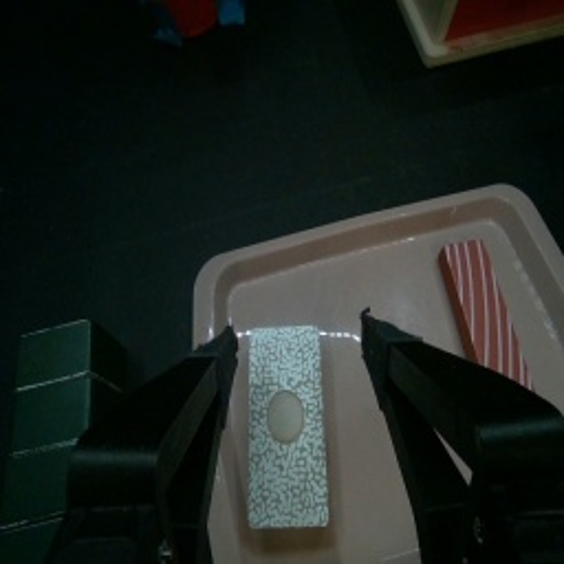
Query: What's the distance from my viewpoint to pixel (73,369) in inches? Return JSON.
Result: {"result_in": 6.6}
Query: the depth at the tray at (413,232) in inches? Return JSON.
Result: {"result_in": 8.9}
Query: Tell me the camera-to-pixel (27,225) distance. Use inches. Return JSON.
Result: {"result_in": 9.5}
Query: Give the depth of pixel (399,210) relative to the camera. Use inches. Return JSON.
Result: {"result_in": 8.8}
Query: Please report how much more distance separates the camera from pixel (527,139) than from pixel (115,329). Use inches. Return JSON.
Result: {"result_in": 1.4}
